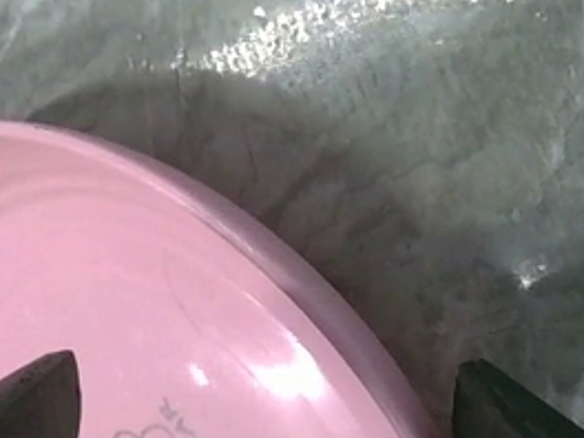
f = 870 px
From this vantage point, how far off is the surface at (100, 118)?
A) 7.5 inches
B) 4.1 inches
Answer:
A
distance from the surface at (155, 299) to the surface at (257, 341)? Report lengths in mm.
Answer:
26 millimeters.
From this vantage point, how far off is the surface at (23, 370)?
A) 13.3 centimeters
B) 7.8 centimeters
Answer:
A
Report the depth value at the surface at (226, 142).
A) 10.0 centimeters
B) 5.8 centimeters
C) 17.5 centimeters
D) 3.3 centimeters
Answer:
C
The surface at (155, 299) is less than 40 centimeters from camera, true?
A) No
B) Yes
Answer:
B
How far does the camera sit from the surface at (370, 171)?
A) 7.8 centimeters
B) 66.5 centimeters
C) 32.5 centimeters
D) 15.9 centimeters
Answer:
D
